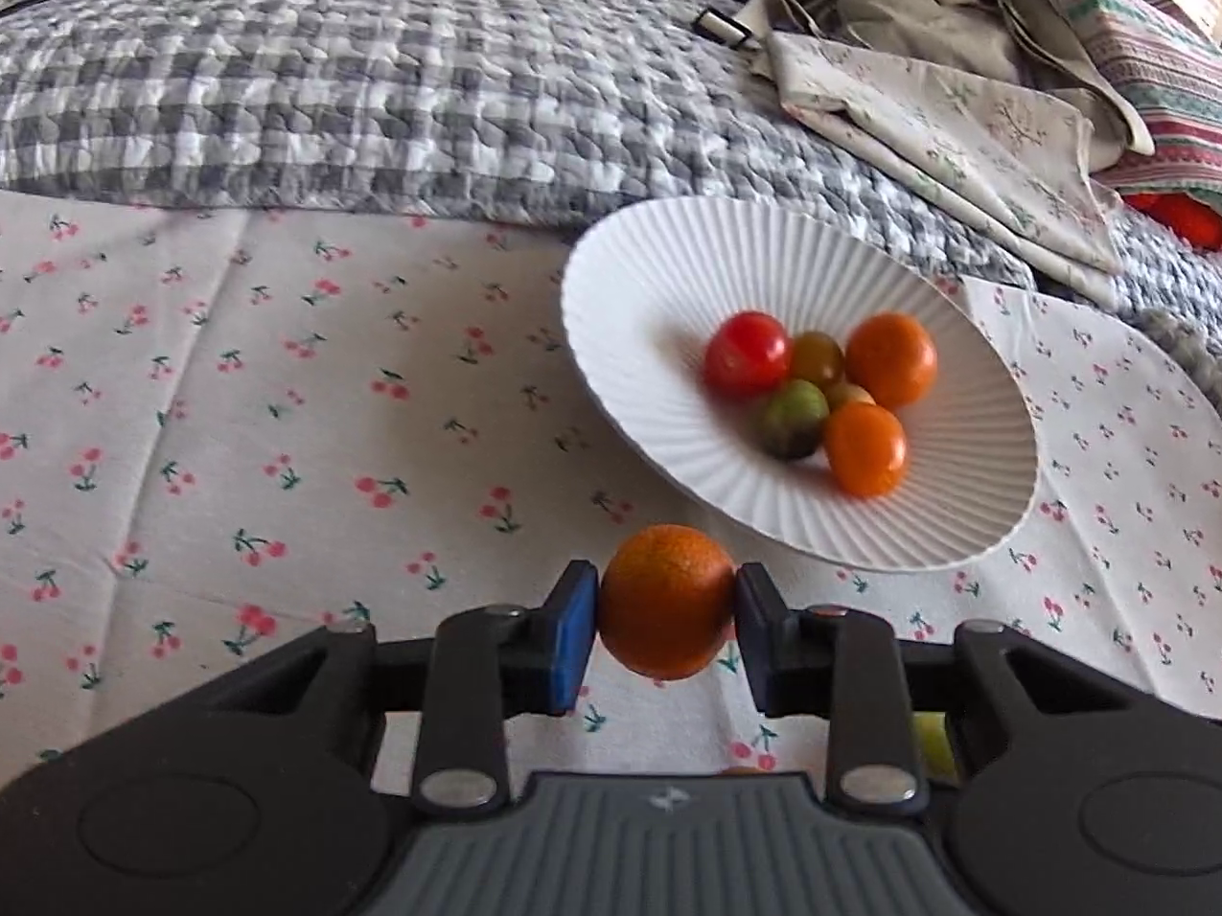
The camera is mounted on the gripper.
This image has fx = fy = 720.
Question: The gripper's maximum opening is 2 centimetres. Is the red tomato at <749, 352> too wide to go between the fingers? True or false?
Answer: true

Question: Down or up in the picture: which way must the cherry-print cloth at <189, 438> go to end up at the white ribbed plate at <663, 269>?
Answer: up

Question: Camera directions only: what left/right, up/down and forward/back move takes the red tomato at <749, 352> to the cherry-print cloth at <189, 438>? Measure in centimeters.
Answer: 20.4 centimetres left; 3.3 centimetres down; 7.1 centimetres back

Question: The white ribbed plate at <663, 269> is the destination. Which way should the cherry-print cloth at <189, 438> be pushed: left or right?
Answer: right

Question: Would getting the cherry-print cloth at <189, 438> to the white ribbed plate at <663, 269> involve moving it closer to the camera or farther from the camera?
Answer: farther

